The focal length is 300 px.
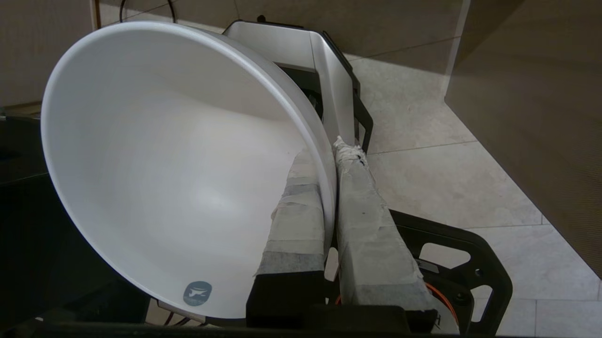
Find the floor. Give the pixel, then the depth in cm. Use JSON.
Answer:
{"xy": [446, 178], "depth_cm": 108.3}

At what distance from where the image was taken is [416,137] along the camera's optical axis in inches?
41.48

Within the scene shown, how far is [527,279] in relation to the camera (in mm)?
1152

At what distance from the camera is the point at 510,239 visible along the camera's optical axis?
43.66 inches

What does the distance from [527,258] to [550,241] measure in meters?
0.10

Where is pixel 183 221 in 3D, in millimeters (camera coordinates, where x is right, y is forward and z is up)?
(-62, 158, -27)

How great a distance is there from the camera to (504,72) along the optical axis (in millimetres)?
511

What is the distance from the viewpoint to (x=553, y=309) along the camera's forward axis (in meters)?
1.17

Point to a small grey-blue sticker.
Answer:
(196, 292)

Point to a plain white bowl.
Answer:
(164, 163)

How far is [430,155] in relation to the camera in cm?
106.7

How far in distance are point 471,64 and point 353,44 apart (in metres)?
0.39

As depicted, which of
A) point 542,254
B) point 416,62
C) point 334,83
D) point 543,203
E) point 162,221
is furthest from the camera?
point 542,254

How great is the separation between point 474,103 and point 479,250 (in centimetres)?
50.7

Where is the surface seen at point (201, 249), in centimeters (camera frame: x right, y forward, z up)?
(-5.3, 15.8, -4.1)

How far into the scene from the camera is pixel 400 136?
3.503ft

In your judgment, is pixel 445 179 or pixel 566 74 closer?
pixel 566 74

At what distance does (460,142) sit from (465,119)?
14.68 inches

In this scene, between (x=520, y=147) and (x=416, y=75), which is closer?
(x=520, y=147)

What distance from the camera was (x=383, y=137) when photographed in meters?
1.08
